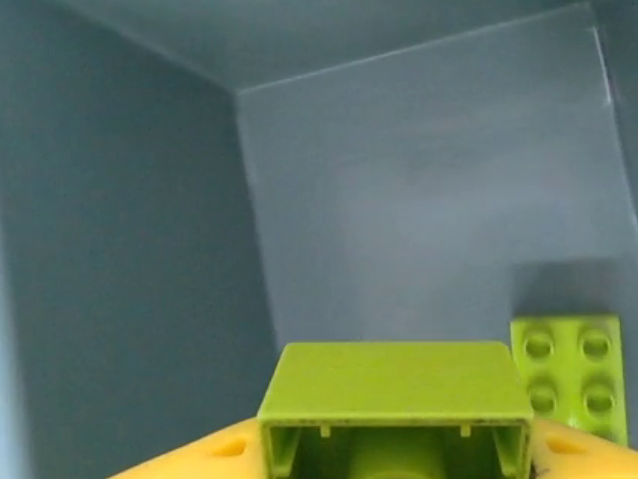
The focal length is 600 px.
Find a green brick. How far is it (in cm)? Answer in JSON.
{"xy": [397, 443], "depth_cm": 7.2}
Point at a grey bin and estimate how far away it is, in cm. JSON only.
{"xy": [276, 103], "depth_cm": 21.7}
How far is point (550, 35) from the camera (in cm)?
19.6
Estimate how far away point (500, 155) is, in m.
0.199
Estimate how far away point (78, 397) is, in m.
0.121
